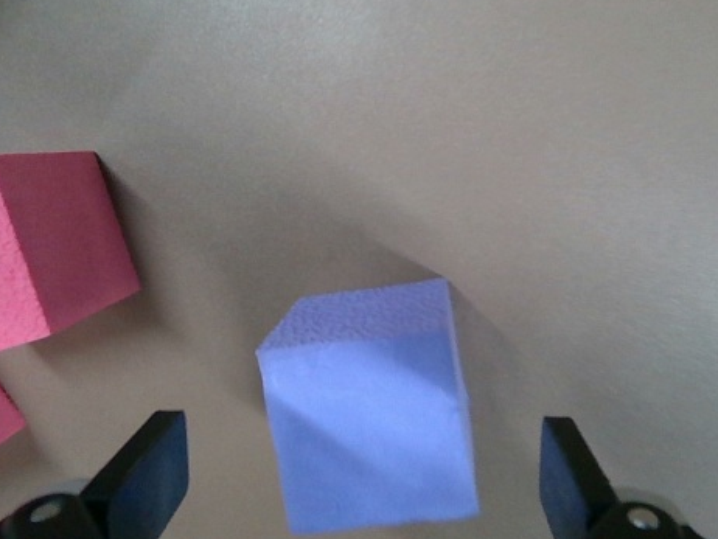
Determine the physical width of the blue block at (364, 392). Answer in a sentence. Width-wise, the blue block at (364, 392) comes in at 2.4 inches.
Say the depth of the blue block at (364, 392). Answer in a sentence. The camera is separated from the blue block at (364, 392) by 7.0 inches.
What's the straight distance from the pink block at (13, 244) over to the blue block at (364, 392)? Answer in a sentence. The real-world distance between the pink block at (13, 244) and the blue block at (364, 392) is approximately 4.6 inches.
